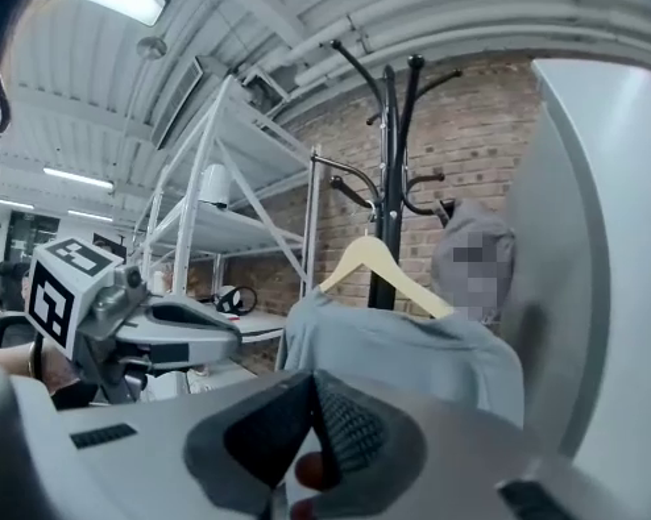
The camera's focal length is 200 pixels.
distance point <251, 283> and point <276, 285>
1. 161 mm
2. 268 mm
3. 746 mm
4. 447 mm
2
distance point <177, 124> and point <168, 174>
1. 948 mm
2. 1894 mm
1
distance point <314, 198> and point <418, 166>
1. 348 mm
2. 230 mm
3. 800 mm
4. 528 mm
4
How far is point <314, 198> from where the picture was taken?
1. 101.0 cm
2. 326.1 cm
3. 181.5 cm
1
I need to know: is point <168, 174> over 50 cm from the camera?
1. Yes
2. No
1
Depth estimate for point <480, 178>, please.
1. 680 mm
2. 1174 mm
1
